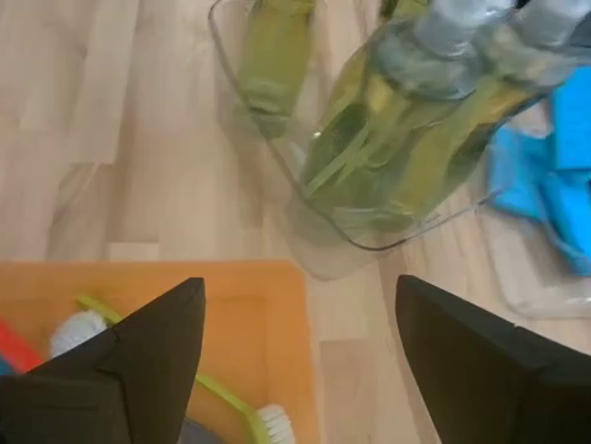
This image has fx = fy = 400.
Is the orange tray at [255, 316] inside 50 cm of the manipulator's finger tips? Answer in JSON. Answer: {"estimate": true}
